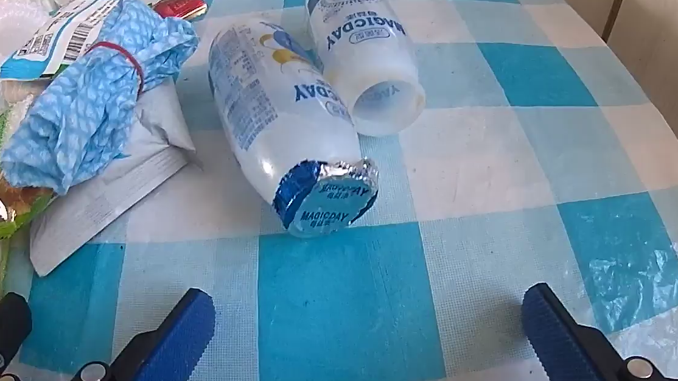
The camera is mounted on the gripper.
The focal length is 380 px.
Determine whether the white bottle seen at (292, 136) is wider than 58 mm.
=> no
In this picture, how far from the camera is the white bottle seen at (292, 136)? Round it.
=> Somewhere near 10 cm.
